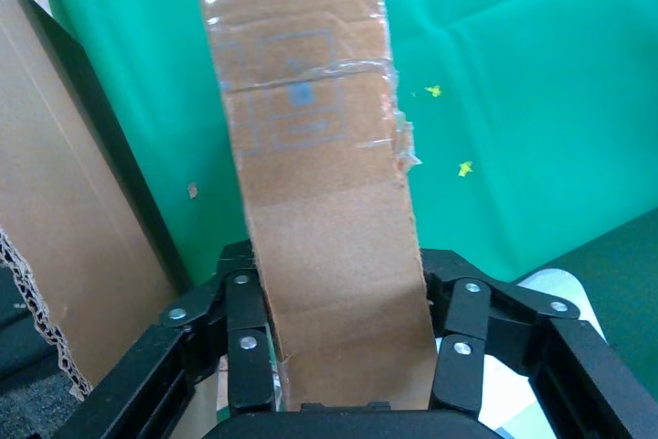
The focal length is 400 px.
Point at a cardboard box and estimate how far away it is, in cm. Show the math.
Pixel: (328, 228)
Edge pixels: (245, 217), (408, 185)
Apparent size = √((408 - 245)² + (217 - 185)²) = 166 px
Real size ≈ 4.8 cm
Depth = focal length · real size / apparent size = 400 · 4.8 / 166 = 11.6 cm
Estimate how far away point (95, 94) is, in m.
0.310
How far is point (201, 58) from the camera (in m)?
0.321
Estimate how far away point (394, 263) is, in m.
0.119
